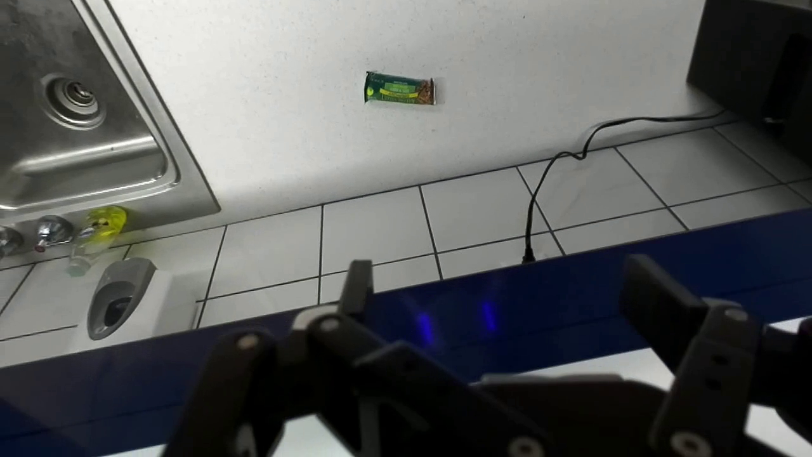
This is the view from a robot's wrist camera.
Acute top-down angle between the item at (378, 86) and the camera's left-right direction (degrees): 9
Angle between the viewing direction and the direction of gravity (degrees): 40
